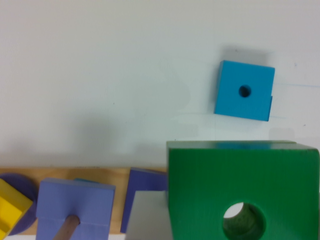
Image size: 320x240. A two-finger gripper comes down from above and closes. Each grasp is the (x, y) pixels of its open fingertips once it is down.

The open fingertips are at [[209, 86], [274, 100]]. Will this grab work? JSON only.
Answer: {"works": true}

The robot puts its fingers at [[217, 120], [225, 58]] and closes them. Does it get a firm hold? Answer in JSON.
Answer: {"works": true}

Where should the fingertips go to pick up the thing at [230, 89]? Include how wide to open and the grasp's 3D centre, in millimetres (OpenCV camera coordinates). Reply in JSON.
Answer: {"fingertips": [[208, 87], [274, 97]], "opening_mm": 90, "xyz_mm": [108, -36, 411]}

